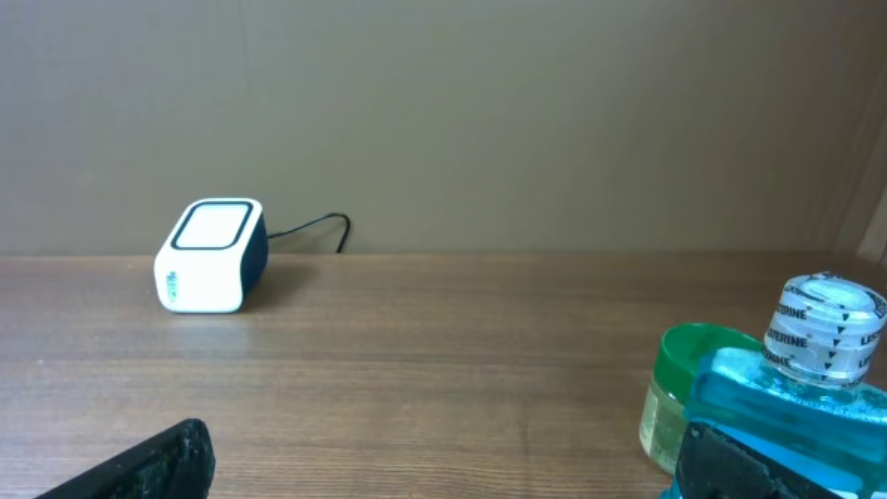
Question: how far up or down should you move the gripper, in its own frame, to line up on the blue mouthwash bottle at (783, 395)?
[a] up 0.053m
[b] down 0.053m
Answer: [b] down 0.053m

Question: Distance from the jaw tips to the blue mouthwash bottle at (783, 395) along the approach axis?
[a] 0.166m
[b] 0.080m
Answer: [b] 0.080m

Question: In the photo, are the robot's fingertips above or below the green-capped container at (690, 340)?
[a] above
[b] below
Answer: [b] below

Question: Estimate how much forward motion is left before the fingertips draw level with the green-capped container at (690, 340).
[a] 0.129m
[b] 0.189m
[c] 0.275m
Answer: [b] 0.189m

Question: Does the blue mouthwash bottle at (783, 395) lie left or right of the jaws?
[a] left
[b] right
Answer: [b] right

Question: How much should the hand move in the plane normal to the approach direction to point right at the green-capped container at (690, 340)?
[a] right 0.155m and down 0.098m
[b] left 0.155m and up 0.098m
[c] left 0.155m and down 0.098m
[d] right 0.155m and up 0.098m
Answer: [a] right 0.155m and down 0.098m

